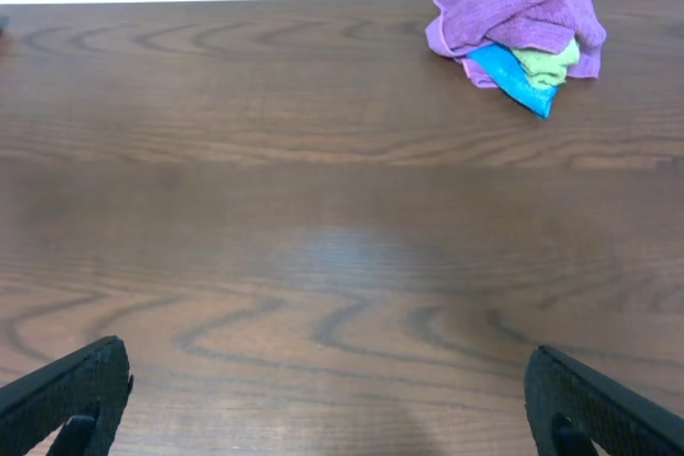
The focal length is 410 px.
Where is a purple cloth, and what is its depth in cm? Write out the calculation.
Position in the image: (537, 24)
Opposite edges: (428, 43), (602, 43)
Size in the image = 602 - 428 = 174 px
Physical size ≈ 21.8 cm
Depth = focal length · physical size / size in the image = 410 · 21.8 / 174 = 51.4 cm
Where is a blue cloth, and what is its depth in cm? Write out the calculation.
Position in the image: (493, 56)
Opposite edges: (479, 50), (552, 105)
Size in the image = √((552 - 479)² + (105 - 50)²) = 91 px
Physical size ≈ 12.0 cm
Depth = focal length · physical size / size in the image = 410 · 12.0 / 91 = 54.1 cm
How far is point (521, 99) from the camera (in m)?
0.527
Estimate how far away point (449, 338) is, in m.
0.401
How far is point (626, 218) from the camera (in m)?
0.455
